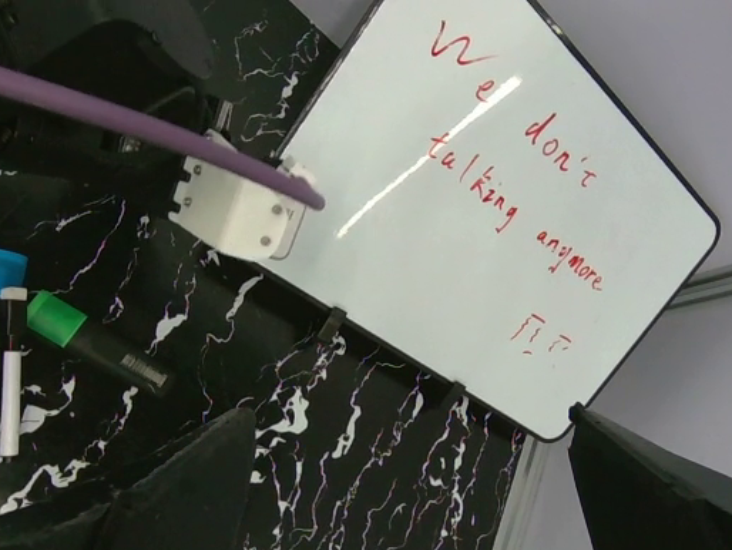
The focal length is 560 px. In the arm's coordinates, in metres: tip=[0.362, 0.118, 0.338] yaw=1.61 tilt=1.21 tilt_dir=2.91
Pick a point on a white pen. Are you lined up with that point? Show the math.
White pen: pixel (14, 298)
Where the gripper would land, going straight down: (157, 466)
Error right in the picture ≈ -0.101 m
Error up in the picture ≈ 0.102 m
Picture right, in the arm's axes = (cos(yaw), sin(yaw)) = (cos(1.61), sin(1.61)) = (-0.039, 0.999)
Picture up, in the arm's axes = (-sin(yaw), cos(yaw)) = (-0.999, -0.039)
Move = error right × picture right + error up × picture up = -0.101 × (-0.039, 0.999) + 0.102 × (-0.999, -0.039) = (-0.098, -0.105) m
Goal = tip + move = (0.362, 0.118) + (-0.098, -0.105) = (0.264, 0.013) m
Distance to move = √((-0.098)² + (-0.105)²) = 0.144 m
Lined up (within 0.02 m)? 0.144 ≥ 0.02, so no
